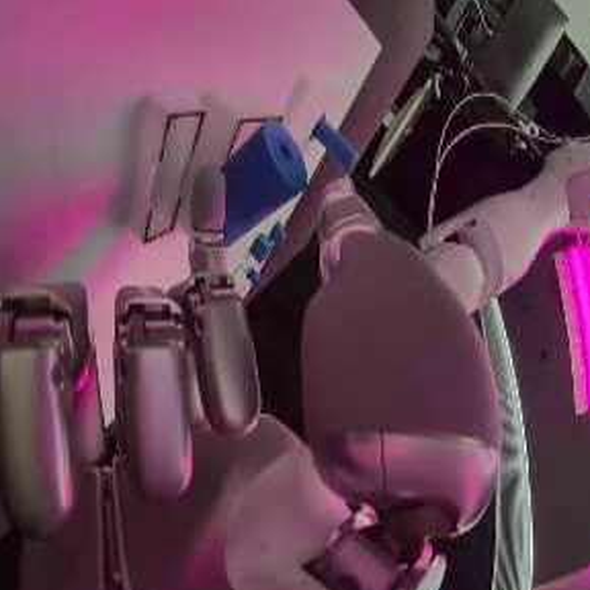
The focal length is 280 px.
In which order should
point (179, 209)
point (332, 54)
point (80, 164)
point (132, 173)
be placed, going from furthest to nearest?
point (332, 54), point (179, 209), point (132, 173), point (80, 164)

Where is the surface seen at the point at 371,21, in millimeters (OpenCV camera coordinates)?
(77, -191, 194)

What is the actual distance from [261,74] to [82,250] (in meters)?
0.114

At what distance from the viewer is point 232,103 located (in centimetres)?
12.2

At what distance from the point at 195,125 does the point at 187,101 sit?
0.015 metres

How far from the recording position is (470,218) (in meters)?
0.357

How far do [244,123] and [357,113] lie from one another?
0.959 feet

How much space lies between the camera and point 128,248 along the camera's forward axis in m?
0.124

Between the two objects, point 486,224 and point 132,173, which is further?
point 486,224

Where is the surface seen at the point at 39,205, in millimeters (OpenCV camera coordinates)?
(-86, -23, 65)

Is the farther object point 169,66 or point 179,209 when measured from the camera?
point 179,209

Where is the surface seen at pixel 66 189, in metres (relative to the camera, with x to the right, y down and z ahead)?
(-0.080, -0.029, 0.072)

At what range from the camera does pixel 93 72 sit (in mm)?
56

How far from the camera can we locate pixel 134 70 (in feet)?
0.223

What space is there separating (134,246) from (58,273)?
4.4cm

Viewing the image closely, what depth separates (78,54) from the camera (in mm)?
49

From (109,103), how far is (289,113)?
0.440 ft

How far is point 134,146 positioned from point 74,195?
0.028 meters

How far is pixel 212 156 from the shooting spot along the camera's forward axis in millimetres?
113

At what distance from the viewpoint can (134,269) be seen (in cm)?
13.9

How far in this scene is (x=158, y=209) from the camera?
0.110m

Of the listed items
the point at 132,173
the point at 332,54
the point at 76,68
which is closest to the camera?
the point at 76,68

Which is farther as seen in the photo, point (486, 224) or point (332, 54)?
point (486, 224)
